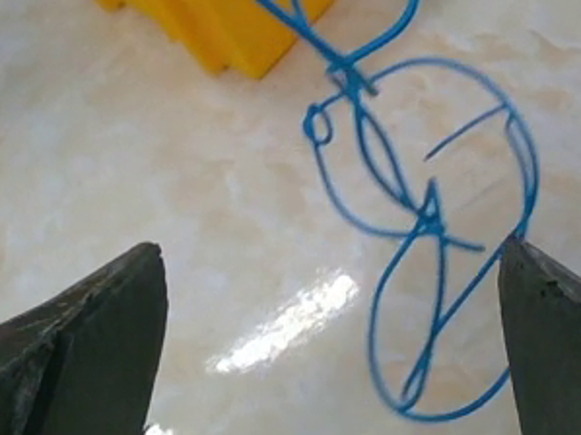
Need the closer of the point at (127, 33) and the point at (490, 24) to the camera.
1. the point at (127, 33)
2. the point at (490, 24)
2. the point at (490, 24)
Could you estimate how far the point at (453, 59) is from the camera?
1. 96 mm
2. 336 mm
3. 51 mm
4. 180 mm
2. 336 mm
Depth check: is the point at (45, 391) in front of the point at (154, 152) from the camera's point of view?
1. Yes
2. No
1. Yes
distance the point at (420, 169) and the point at (154, 152)
1. 74 mm
2. 130 mm
3. 42 mm
4. 24 mm
2. 130 mm
Please tell me the depth of the point at (253, 288) as seen from the camera.
1. 211 mm
2. 317 mm
2. 317 mm
How far is it from the point at (45, 391) over to the point at (253, 288)?
1. 438 mm
2. 227 mm
2. 227 mm
